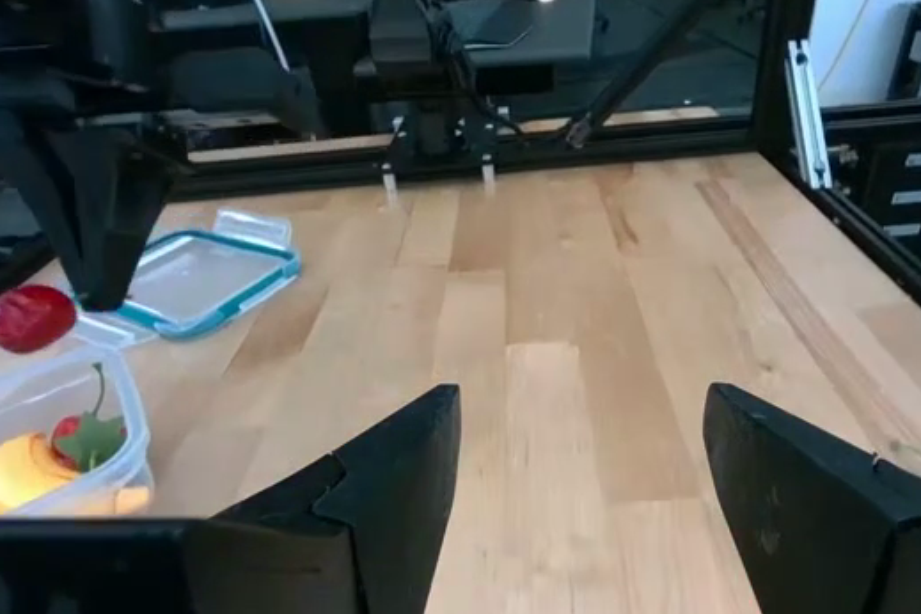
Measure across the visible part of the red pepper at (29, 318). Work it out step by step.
Actual size ≈ 2.4 cm
Edges: (20, 289), (39, 347)
Apparent size = √((39 - 20)² + (347 - 289)²) = 61 px
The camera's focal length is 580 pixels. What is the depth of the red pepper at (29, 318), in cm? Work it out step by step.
Depth = focal length · actual size / apparent size = 580 · 2.4 / 61 = 22.8 cm
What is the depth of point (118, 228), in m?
0.250
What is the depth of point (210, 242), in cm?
52.8
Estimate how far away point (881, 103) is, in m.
0.666
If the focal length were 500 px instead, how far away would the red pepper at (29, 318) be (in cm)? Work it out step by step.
Depth = focal length · actual size / apparent size = 500 · 2.4 / 61 = 19.7 cm
